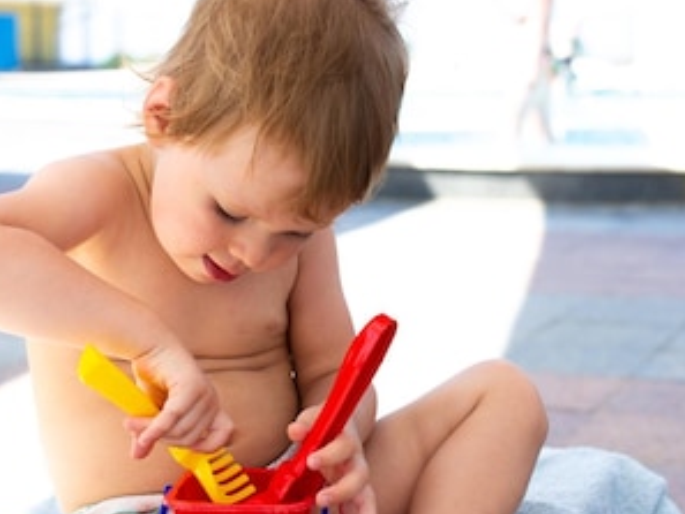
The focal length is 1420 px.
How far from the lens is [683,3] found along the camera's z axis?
23.7 metres

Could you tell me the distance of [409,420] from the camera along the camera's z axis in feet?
5.20

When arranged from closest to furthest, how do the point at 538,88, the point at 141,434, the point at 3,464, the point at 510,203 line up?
the point at 141,434 < the point at 3,464 < the point at 510,203 < the point at 538,88

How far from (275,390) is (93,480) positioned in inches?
8.9

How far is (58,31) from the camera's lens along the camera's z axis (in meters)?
25.3

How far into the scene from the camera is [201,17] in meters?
1.40

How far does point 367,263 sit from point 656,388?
2120 millimetres

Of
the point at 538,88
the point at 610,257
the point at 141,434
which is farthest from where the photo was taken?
the point at 538,88

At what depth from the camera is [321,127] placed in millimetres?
1316

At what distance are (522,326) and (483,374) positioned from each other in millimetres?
2723

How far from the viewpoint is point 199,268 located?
146 cm

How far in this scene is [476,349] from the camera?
12.8ft

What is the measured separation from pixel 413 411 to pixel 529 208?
6130mm

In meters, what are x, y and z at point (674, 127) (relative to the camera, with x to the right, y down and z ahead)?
(2.99, -1.16, 12.72)

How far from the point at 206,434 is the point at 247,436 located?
11.0 inches

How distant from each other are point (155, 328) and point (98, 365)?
11 cm

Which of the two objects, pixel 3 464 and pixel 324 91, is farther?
pixel 3 464

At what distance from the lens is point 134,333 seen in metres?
1.33

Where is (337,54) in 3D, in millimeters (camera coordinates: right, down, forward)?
(-4, -190, 1339)

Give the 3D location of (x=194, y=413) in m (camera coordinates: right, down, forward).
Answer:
(-0.13, 0.14, 1.28)

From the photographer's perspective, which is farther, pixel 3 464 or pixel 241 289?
pixel 3 464

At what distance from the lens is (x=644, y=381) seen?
3.52 meters

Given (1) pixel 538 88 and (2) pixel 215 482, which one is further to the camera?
(1) pixel 538 88
